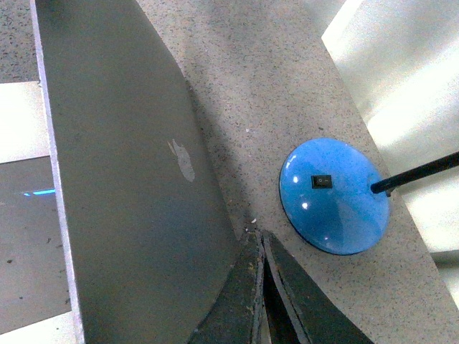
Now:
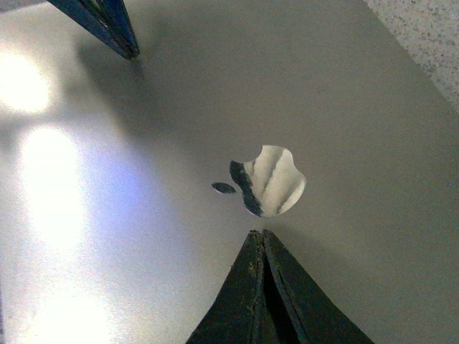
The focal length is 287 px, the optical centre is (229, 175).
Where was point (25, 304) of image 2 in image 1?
out of view
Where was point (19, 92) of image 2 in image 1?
out of view
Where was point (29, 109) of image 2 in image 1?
out of view
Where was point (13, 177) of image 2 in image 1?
out of view
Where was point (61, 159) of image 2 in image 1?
out of view
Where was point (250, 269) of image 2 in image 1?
on the gripper
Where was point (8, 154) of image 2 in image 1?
out of view
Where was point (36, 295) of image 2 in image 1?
out of view
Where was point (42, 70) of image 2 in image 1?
out of view
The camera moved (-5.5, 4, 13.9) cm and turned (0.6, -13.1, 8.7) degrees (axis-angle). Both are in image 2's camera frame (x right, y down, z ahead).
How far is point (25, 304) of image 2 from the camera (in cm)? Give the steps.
In image 1: out of view, so can't triangulate
Depth ≈ 9.2 cm
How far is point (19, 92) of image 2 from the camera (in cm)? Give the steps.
In image 1: out of view, so can't triangulate
Depth ≈ 12.8 cm
